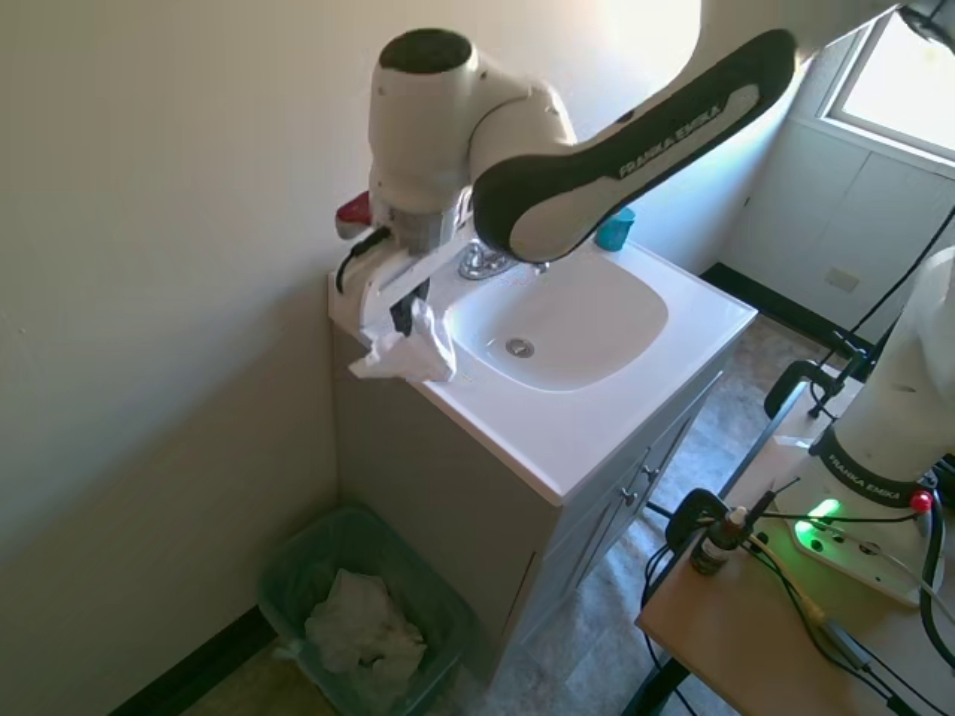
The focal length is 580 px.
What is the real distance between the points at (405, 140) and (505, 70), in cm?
10.2
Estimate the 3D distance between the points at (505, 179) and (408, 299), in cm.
25.6
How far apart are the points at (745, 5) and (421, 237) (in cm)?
31.0
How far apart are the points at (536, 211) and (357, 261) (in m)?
0.19
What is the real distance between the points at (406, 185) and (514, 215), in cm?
12.1
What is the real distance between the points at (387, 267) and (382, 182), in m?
0.08
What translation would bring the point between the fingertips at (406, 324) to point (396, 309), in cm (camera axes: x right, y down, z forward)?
-0.8, -1.5, -3.9
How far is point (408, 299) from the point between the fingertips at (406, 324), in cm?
7.1
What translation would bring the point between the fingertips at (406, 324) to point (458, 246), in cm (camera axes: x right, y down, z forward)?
6.7, -8.6, -5.5
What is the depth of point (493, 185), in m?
0.44
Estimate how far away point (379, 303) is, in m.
0.60
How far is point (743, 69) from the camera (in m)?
0.40
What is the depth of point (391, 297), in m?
0.61
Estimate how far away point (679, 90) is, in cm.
41.0
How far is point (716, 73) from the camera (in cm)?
40.0
